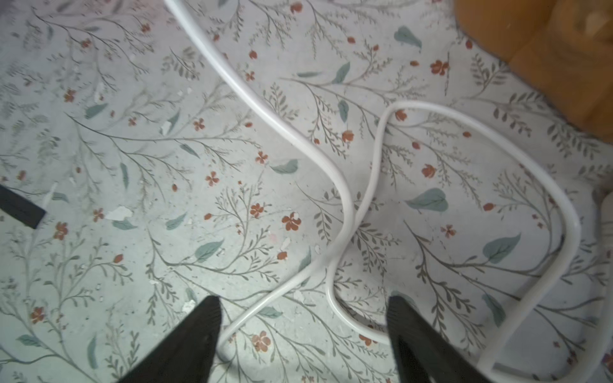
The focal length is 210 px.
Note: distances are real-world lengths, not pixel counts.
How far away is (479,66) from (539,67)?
0.144 ft

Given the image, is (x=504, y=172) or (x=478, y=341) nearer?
(x=478, y=341)

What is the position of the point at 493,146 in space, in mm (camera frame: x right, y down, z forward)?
(165, -33, 187)

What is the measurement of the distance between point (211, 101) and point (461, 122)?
254 millimetres

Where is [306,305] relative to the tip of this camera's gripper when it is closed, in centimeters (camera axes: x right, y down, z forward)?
(0.1, 4.3, 8.6)

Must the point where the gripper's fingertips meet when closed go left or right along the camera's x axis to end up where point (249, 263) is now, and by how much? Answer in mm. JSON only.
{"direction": "left", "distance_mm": 51}

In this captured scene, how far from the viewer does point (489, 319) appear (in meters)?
0.160

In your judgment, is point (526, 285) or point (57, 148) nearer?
point (526, 285)

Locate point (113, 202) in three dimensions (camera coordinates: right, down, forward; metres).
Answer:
(-0.206, 0.016, 0.231)

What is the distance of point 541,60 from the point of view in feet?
0.545

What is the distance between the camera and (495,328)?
0.520 feet

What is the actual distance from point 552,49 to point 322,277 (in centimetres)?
23.5

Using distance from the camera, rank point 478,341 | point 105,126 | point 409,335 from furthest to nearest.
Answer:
point 105,126
point 478,341
point 409,335

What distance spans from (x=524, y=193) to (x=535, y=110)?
0.072 meters

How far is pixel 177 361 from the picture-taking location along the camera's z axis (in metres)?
0.065

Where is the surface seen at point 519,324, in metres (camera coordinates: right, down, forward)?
(0.158, 0.094, 0.157)

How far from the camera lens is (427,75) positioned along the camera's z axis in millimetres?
210

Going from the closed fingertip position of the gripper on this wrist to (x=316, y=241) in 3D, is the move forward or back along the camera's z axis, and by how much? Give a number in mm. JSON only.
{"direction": "forward", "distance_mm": 96}

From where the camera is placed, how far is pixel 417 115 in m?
0.203

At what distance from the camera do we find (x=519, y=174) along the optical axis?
17.9cm

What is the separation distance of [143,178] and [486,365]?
0.341 m

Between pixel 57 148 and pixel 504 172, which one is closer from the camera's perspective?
pixel 504 172

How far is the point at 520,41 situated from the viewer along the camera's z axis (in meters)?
0.169

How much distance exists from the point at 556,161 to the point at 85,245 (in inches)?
17.67

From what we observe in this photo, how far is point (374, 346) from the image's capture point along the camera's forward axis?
167mm

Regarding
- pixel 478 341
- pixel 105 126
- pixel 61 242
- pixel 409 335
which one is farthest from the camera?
pixel 105 126

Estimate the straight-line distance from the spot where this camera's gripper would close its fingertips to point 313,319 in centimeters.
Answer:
9.8
